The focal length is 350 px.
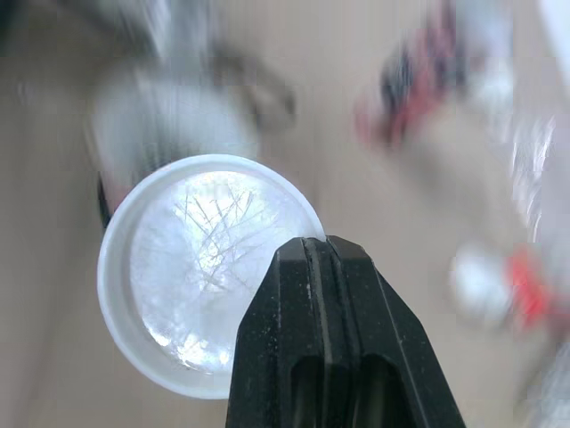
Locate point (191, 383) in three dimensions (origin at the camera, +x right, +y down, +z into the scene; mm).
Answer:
(-28, 51, 103)

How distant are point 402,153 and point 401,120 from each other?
7.0cm

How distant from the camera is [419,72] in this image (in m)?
0.306

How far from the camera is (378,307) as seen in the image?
2.52 inches

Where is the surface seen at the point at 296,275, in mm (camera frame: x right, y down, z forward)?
(2, 13, 71)

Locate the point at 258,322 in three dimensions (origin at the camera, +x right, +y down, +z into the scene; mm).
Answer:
(-5, 20, 63)

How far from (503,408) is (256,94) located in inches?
15.53

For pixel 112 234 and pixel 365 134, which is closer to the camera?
pixel 112 234

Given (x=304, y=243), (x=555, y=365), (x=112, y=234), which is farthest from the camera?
(x=555, y=365)

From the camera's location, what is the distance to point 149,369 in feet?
0.329

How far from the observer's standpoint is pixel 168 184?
4.36 inches

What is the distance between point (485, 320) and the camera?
0.356 metres

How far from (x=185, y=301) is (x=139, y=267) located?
18mm

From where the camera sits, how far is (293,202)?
0.371 feet

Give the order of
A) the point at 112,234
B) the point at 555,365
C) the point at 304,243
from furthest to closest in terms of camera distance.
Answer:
the point at 555,365, the point at 112,234, the point at 304,243

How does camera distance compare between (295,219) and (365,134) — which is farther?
(365,134)

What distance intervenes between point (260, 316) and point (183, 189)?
62mm

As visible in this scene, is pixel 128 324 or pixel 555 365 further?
pixel 555 365

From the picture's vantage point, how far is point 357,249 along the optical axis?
3.20 inches

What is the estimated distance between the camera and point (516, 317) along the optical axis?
0.366 metres

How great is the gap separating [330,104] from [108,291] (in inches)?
13.26

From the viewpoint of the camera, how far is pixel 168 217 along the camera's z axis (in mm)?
112

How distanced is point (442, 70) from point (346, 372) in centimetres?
29.7
